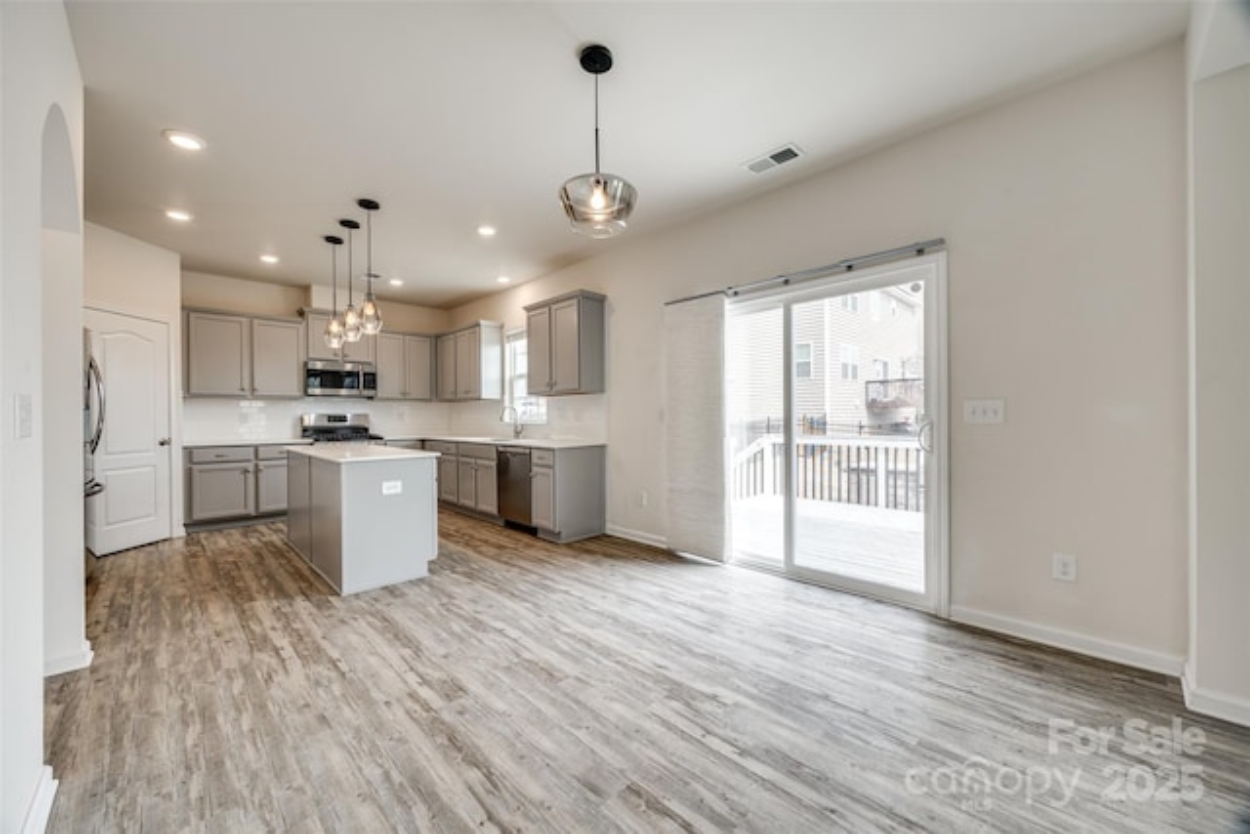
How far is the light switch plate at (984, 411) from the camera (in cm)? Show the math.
Opposite edges: (962, 411), (1005, 411)
Actual size ≈ 22.9 cm
Size in pixels = 1005 - 962 = 43 px
Focal length ≈ 520 px
Depth = focal length · actual size / size in pixels = 520 · 22.9 / 43 = 276.9 cm
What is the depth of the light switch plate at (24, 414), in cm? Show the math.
Opposite edges: (23, 393), (23, 439)
Actual size ≈ 12.4 cm
Size in pixels = 439 - 393 = 46 px
Depth = focal length · actual size / size in pixels = 520 · 12.4 / 46 = 140.2 cm
